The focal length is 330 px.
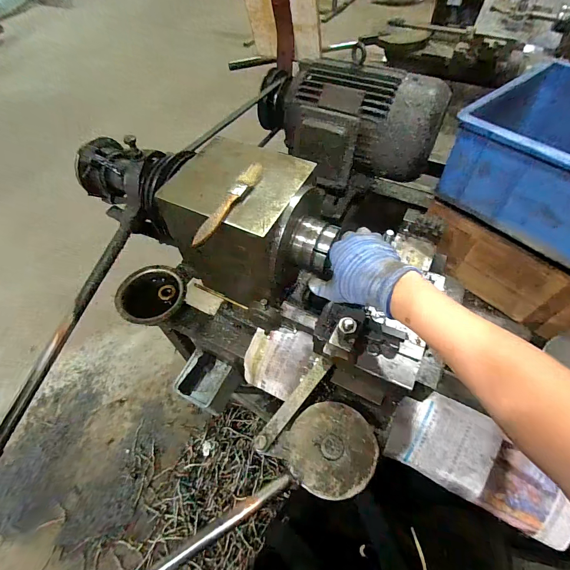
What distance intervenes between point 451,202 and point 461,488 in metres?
0.455

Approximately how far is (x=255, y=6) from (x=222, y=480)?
1.349 m

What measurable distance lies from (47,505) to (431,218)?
146.5 centimetres

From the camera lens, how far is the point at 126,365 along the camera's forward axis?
4.553ft

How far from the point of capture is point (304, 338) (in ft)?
1.955

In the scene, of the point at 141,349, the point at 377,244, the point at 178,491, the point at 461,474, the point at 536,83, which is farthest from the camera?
the point at 141,349

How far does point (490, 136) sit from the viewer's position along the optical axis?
473 millimetres

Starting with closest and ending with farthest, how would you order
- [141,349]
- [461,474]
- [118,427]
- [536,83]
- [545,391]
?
[545,391] < [461,474] < [536,83] < [118,427] < [141,349]

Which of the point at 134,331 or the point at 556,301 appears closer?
the point at 556,301

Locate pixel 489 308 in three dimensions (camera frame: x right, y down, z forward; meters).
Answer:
(0.410, 0.047, 0.658)

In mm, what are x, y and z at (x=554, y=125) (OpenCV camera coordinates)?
(516, -304, 627)

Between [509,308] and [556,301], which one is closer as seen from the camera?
[556,301]

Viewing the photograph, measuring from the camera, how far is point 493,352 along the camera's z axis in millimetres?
256

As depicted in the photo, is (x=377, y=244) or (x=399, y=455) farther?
(x=399, y=455)

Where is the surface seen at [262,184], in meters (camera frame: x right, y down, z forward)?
(-0.030, -0.135, 0.443)

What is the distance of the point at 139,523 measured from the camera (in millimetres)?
1077

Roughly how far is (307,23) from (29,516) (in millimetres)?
1689

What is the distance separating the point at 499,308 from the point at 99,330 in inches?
58.72

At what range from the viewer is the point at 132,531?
1066 millimetres

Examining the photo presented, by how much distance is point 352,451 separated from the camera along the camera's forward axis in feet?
1.214

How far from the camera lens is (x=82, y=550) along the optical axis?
3.387 feet

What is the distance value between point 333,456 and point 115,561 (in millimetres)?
1106

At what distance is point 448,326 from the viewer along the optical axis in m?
0.288
